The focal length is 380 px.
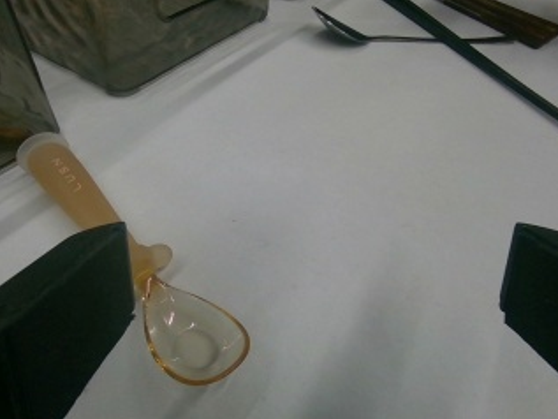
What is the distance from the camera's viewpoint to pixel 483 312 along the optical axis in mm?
151

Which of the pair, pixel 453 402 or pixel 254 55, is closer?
pixel 453 402

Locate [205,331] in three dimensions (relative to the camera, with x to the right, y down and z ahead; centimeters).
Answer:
(-2.6, 4.3, 13.4)

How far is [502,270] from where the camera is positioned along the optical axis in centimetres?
16.5

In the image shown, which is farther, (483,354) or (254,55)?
(254,55)

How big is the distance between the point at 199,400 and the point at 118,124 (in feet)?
0.469

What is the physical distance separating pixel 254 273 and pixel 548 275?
0.101m

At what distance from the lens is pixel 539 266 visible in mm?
73

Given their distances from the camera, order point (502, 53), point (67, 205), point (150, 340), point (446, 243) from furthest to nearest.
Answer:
point (502, 53), point (446, 243), point (67, 205), point (150, 340)

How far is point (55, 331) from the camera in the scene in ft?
0.204

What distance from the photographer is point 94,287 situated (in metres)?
0.072

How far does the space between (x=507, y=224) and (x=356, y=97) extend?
113 millimetres

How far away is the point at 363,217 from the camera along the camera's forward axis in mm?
176

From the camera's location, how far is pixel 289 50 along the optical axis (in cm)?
26.6

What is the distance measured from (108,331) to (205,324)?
2.44 inches

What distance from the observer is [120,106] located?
0.207m

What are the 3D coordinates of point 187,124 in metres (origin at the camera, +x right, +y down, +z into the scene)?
(-0.049, -0.046, 0.204)
